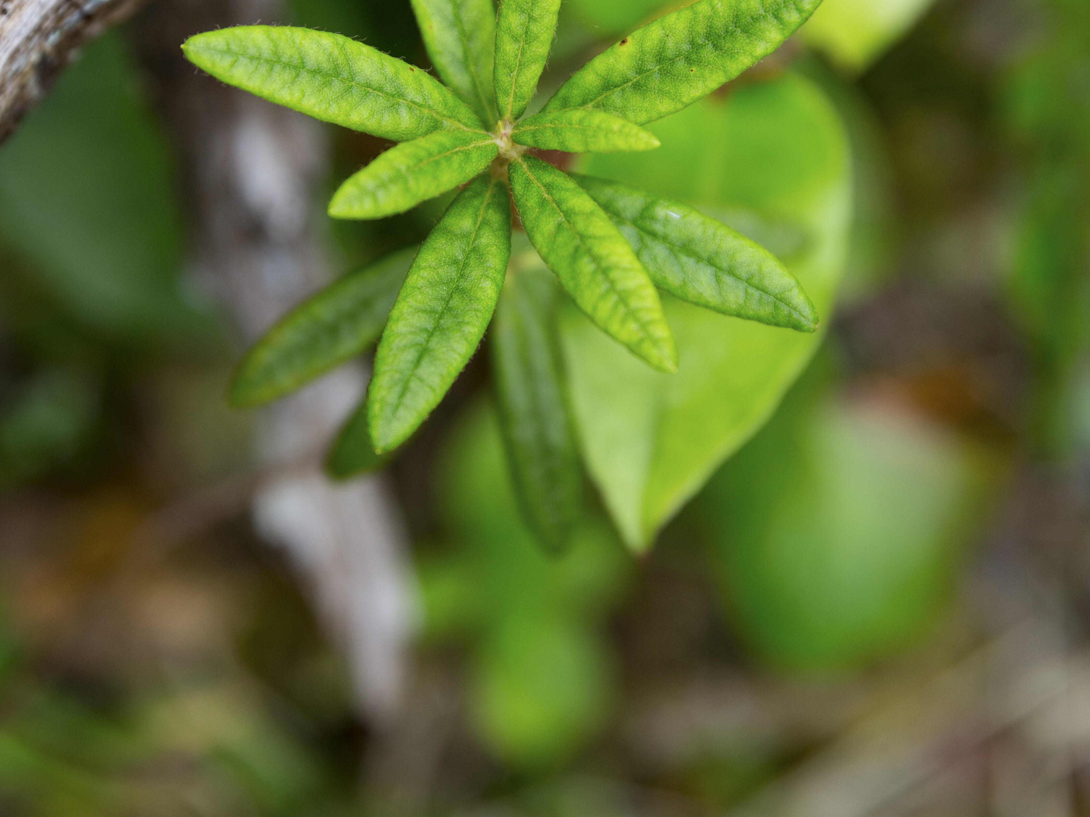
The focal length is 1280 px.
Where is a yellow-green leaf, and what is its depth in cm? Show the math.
Position in the image: (717, 351)
Edges: (623, 538), (796, 77)
Size in pixels = √((796 - 623)² + (538 - 77)²) = 492 px
Actual size ≈ 7.6 cm
Distance = focal length × actual size / size in pixels = 1280 × 7.6 / 492 = 19.8 cm
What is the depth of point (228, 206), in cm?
27.9
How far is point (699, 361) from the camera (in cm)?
19.6
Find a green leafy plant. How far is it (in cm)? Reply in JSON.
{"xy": [507, 188], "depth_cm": 15.9}
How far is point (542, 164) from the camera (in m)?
0.15
